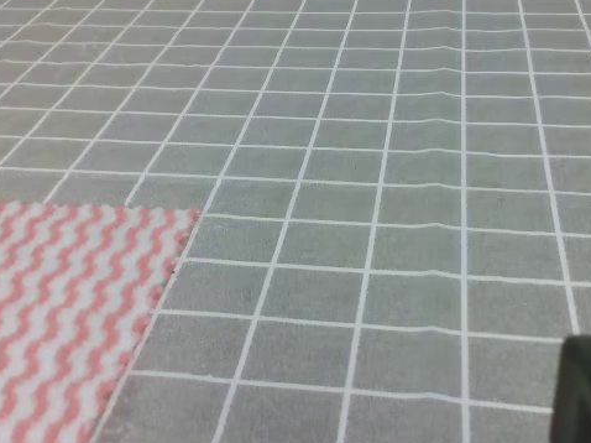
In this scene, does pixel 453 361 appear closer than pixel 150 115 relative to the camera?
Yes

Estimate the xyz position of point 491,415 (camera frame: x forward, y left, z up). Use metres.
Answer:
(0.295, -0.077, -0.076)

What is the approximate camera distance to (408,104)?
51.7 cm

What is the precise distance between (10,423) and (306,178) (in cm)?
21.3

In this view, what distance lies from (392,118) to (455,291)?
0.588 ft

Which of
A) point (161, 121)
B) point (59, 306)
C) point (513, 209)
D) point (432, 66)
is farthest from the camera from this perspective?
point (432, 66)

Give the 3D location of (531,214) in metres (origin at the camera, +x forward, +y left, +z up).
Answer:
(0.404, -0.127, 0.004)

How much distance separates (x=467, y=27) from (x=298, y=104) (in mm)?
188

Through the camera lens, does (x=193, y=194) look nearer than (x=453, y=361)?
No

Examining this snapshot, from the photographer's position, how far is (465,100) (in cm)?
51.7

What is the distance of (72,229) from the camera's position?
415mm

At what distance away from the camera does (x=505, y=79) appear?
0.540 m

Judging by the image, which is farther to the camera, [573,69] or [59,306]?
[573,69]

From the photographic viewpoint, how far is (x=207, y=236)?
0.404m

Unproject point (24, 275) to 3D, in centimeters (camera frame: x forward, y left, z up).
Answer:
(38.3, 13.6, -2.7)

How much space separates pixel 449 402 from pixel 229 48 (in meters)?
0.396

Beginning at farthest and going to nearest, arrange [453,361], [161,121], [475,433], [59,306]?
[161,121] > [59,306] > [453,361] > [475,433]

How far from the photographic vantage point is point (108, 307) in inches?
14.16

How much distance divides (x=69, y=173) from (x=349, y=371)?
9.29 inches

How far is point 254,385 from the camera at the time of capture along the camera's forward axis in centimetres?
31.5

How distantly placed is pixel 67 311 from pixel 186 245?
70 millimetres

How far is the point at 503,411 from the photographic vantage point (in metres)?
0.297

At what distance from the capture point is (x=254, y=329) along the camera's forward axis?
0.343 metres
